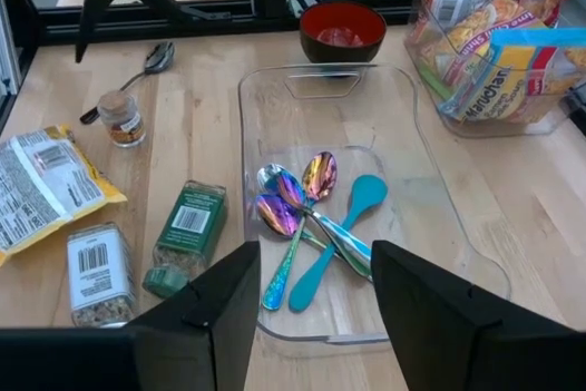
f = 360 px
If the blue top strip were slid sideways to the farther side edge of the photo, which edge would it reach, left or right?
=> left
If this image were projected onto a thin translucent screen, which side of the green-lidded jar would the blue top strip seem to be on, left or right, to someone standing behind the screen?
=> left
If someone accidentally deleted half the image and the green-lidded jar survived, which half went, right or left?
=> right
